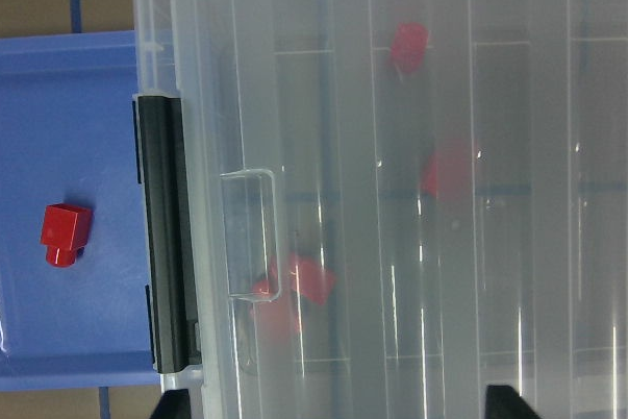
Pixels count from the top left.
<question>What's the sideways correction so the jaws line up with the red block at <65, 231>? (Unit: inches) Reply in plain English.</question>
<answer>The left-right offset of the red block at <65, 231> with respect to the end effector is 9.2 inches to the left.</answer>
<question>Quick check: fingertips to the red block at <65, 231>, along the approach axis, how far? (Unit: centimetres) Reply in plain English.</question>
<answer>Moving straight along its axis, the tool tip reaches the level of the red block at <65, 231> after 29.7 centimetres.</answer>
